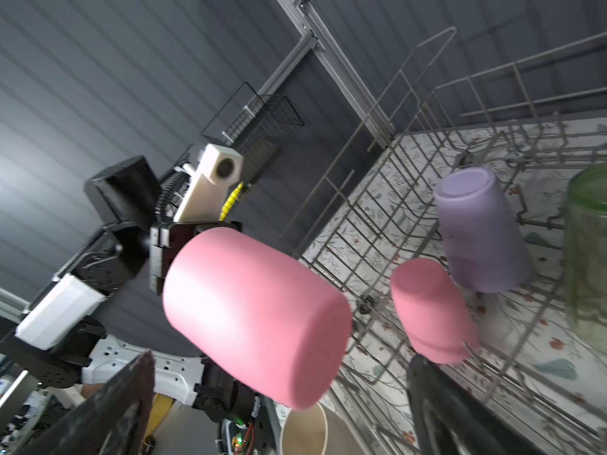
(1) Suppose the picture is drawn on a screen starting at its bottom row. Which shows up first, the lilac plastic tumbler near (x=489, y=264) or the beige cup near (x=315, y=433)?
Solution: the beige cup
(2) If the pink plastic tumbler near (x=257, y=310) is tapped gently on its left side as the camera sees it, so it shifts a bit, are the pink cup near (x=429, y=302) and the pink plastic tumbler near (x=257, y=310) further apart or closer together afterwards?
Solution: closer together
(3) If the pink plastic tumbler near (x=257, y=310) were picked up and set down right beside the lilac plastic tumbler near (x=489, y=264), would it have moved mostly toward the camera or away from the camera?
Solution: away from the camera
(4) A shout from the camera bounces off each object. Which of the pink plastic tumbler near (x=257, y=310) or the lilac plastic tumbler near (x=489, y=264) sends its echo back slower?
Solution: the lilac plastic tumbler
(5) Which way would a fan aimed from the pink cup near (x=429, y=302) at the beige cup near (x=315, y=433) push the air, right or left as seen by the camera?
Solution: left
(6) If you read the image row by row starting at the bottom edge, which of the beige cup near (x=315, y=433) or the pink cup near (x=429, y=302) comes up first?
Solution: the beige cup
